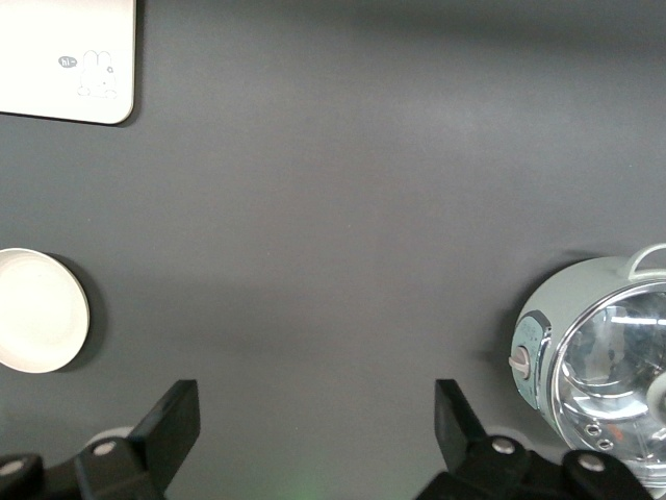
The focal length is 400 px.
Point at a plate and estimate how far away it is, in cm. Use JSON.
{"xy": [45, 315], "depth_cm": 63.3}
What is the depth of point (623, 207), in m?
0.535
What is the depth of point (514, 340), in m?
0.533
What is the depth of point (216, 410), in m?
0.641
